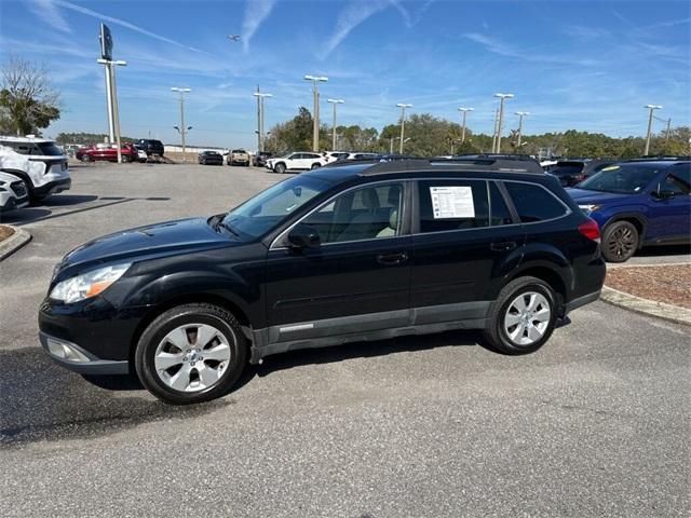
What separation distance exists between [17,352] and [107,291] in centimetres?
169

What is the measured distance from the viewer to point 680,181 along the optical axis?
27.2 feet

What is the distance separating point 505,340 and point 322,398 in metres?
1.86

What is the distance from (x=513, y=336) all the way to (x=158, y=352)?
3.06m

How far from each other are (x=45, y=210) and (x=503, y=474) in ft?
41.8

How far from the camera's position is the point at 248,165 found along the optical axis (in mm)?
47375

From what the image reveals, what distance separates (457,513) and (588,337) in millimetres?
3187

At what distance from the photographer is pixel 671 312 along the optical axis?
5.49m

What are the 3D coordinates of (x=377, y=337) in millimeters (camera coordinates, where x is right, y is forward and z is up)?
(266, 3873, -654)

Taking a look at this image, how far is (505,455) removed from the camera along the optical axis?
114 inches

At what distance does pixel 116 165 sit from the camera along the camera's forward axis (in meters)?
35.8

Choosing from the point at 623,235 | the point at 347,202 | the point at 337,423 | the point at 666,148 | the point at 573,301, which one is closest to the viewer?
the point at 337,423

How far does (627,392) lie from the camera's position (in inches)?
147

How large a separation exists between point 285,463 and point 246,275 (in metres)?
1.32

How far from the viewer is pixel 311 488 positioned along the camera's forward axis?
8.41 feet

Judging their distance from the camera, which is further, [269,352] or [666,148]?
[666,148]

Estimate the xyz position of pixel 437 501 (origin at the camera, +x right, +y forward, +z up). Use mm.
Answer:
(495, 2488, -1301)

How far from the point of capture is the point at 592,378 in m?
3.95

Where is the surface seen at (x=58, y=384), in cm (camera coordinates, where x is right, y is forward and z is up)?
(-222, 359, -97)

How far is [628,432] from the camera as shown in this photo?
3180mm

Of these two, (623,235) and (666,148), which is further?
(666,148)

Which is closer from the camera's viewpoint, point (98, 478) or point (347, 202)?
point (98, 478)

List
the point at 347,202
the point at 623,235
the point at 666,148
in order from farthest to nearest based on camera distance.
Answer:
the point at 666,148, the point at 623,235, the point at 347,202
